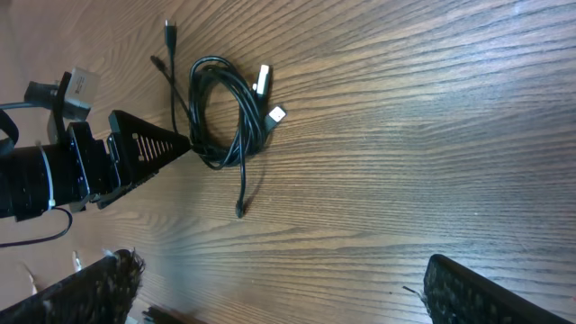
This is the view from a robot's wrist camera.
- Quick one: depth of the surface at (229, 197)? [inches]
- about 14.6 inches
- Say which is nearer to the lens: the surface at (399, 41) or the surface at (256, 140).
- the surface at (399, 41)
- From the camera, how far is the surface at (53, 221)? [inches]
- about 34.4 inches
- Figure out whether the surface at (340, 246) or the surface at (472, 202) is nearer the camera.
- the surface at (472, 202)
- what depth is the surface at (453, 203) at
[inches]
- about 8.5 inches
